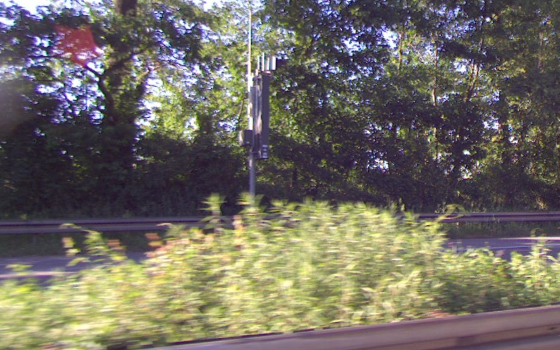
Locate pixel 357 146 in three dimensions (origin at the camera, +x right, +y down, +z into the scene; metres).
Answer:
(2.82, -0.98, 22.25)

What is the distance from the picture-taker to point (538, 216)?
20995 mm

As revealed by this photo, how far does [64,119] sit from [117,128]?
4.86ft

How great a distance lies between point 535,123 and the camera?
83.4 ft

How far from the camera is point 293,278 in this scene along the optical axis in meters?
3.84

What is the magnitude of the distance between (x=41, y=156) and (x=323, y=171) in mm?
8471

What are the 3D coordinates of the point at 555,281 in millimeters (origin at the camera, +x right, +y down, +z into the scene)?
(2174, 820, 4639)

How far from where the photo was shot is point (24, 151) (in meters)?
18.6

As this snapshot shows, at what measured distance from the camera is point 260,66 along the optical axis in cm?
1901

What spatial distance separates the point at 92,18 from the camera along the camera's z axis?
16.5 meters

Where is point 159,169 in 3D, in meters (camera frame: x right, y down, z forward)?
(-3.53, -0.14, 19.94)

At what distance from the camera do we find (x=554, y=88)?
20.6 meters

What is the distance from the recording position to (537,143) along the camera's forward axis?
29.8 meters

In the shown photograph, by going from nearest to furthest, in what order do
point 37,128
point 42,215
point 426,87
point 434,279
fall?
point 434,279
point 42,215
point 37,128
point 426,87

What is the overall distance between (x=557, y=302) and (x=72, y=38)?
14459 millimetres

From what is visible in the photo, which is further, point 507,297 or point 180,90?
point 180,90

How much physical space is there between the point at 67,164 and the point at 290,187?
6976 millimetres

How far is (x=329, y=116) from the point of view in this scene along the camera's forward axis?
72.0 feet

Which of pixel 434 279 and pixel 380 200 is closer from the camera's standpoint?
pixel 434 279

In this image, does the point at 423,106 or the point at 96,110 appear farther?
the point at 423,106

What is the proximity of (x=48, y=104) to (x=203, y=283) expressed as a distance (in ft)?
51.1

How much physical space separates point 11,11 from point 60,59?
2659 mm

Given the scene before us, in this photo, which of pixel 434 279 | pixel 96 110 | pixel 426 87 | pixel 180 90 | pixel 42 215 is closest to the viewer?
pixel 434 279
